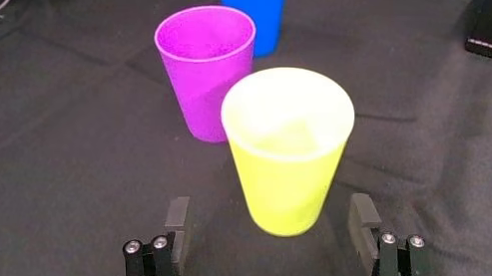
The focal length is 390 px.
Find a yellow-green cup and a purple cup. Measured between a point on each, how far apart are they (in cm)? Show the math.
Yellow-green cup: pixel (286, 116), depth: about 22.3 cm
Purple cup: pixel (205, 43), depth: about 28.5 cm
Difference across the image: about 7.1 cm
Depth difference = 28.5 - 22.3 = 6.2 cm
Total distance = sqrt(difference across the image^2 + depth difference^2) = sqrt(7.1^2 + 6.2^2) = 9.4 cm
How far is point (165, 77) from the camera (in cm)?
34.6
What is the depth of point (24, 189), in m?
0.260
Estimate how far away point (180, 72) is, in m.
0.234
